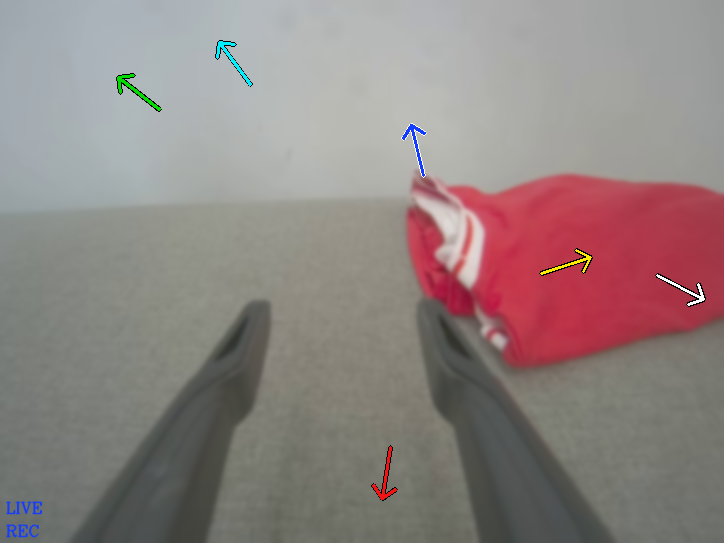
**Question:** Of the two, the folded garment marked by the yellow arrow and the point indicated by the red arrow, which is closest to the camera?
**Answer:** The point indicated by the red arrow.

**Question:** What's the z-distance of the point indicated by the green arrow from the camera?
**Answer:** 43.0 centimeters.

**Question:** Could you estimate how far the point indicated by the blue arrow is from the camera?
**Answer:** 45.1 centimeters.

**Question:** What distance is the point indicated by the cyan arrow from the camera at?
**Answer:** 40.7 centimeters.

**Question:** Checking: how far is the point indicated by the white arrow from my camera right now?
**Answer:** 19.2 centimeters.

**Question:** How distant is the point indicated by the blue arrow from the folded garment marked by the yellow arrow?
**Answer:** 30.7 centimeters.

